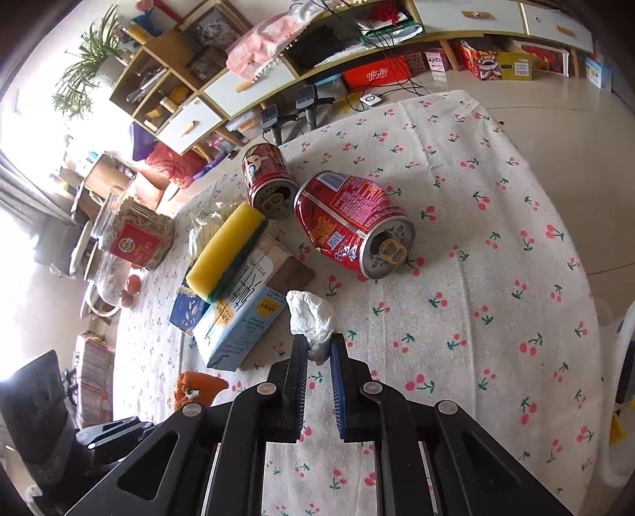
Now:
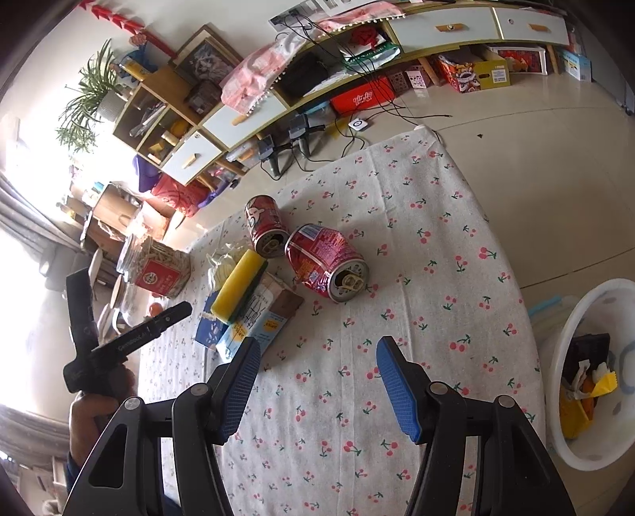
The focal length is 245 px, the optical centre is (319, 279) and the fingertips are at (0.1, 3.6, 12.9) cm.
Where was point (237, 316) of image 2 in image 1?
[222, 291]
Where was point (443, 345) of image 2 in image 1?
[512, 347]
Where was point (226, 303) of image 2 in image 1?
[207, 272]
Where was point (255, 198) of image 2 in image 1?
[257, 146]
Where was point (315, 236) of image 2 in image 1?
[339, 185]
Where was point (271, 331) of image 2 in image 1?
[267, 315]
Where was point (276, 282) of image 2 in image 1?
[279, 246]
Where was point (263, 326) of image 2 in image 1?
[256, 307]
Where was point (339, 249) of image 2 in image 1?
[375, 202]
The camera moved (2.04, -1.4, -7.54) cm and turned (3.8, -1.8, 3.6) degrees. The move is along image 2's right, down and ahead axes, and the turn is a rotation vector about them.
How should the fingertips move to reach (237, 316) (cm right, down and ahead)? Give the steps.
Match in image 1: (222, 291)
Lens distortion: small
Without the rotation = (222, 291) rotated by (-3.8, 1.8, -3.6) degrees = (232, 313)
Disparity in x = 232 - 237 = -5 px, too small to triangulate
Depth by eye ≈ 26.9 cm
Right of the camera ≈ -9.4 cm
Down from the camera ≈ 4.2 cm
From the fingertips = (right, down, depth) - fingertips = (-9.4, 4.2, 26.9) - (0.1, 3.6, 12.9) = (-9.5, 0.6, 14.0) cm
Between the fingers? no
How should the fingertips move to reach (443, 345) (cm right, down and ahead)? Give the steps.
Match in image 1: (512, 347)
Lens distortion: too large to triangulate
Depth by eye ≈ 18.0 cm
Right of the camera ≈ 10.3 cm
Down from the camera ≈ 5.5 cm
From the fingertips = (right, down, depth) - fingertips = (10.3, 5.5, 18.0) - (0.1, 3.6, 12.9) = (10.2, 1.9, 5.1) cm
Between the fingers? no
